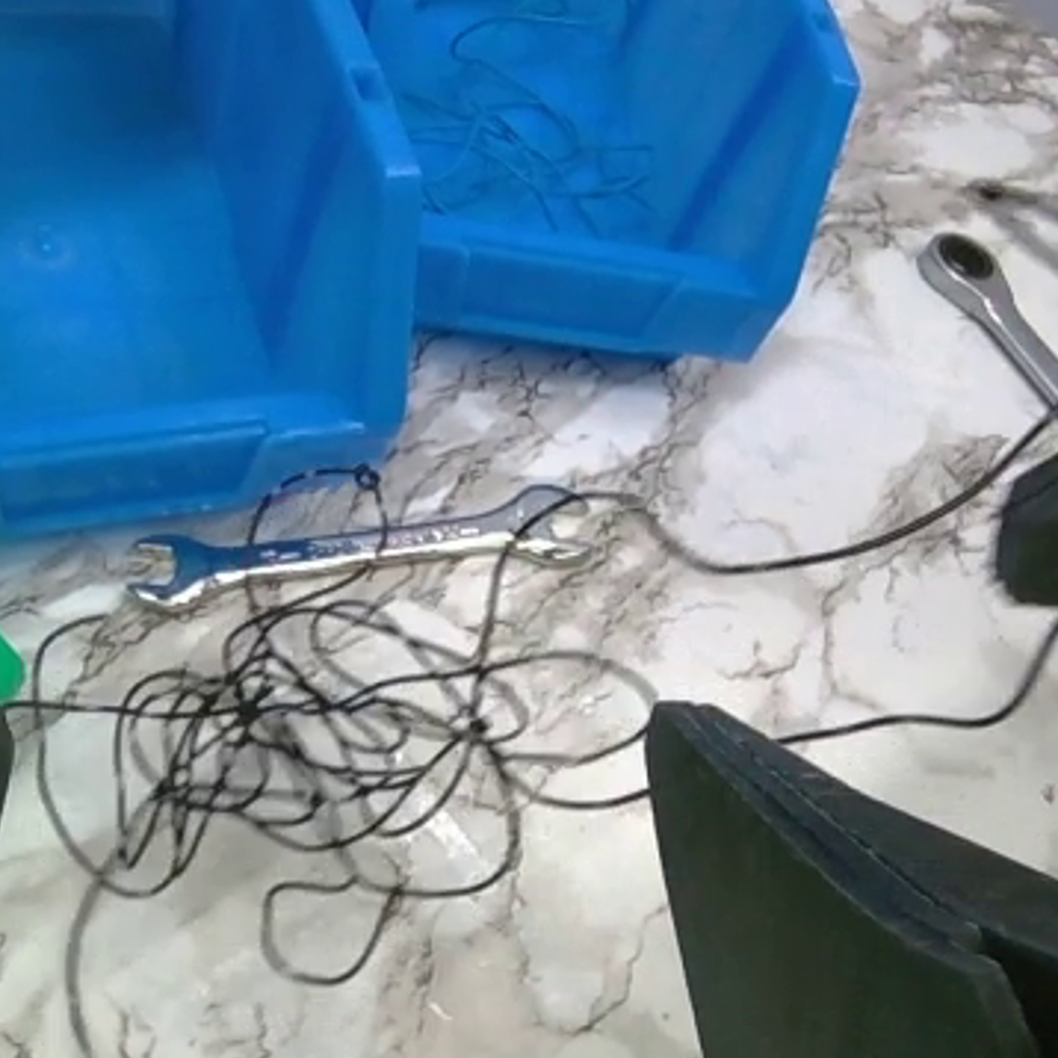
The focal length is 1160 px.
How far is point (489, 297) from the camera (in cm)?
37.7
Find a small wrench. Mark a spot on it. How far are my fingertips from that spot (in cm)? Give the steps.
Where the fingertips would meet: at (333, 736), depth ≈ 14.9 cm
Small wrench: at (515, 530), depth ≈ 37.1 cm
Forward = object depth - fingertip depth = 37.1 - 14.9 = 22.2 cm
Right of the fingertips ≈ 4.9 cm
Down from the fingertips ≈ -3.8 cm
Distance = √(forward² + right² + down²) = √(22.2² + 4.9² + (-3.8)²) = 23.0 cm
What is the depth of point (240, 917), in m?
0.292
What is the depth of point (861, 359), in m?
0.459
